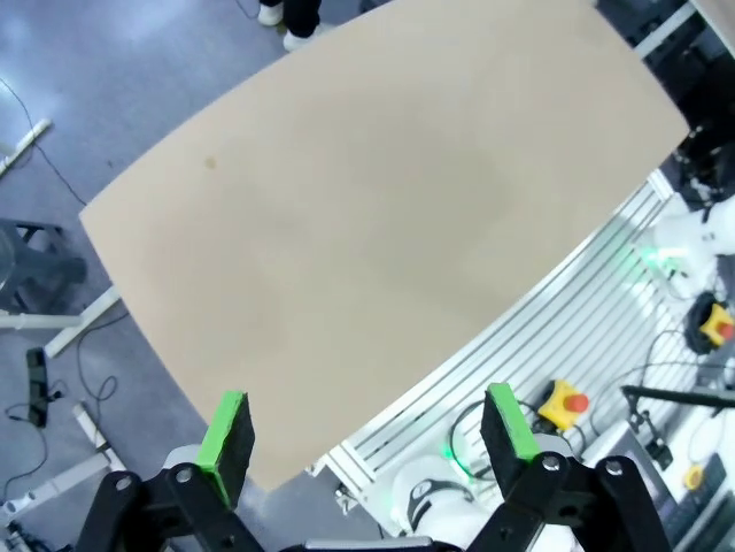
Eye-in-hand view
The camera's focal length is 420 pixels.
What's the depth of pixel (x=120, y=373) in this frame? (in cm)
145.3 cm
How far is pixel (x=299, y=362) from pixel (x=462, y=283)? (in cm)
28.7 cm
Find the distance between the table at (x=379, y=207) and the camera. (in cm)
66.3 cm
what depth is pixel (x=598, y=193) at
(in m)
0.694 m
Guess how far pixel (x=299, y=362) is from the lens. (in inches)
24.9 in
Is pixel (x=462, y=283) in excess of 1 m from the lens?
no
